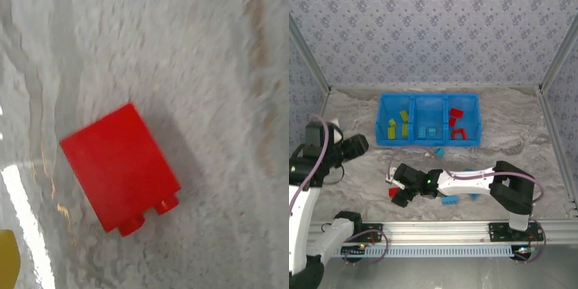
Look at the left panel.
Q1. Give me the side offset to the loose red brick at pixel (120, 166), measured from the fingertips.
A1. Left by 0.019 m

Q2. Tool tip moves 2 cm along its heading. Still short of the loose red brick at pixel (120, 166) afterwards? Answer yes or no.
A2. Yes

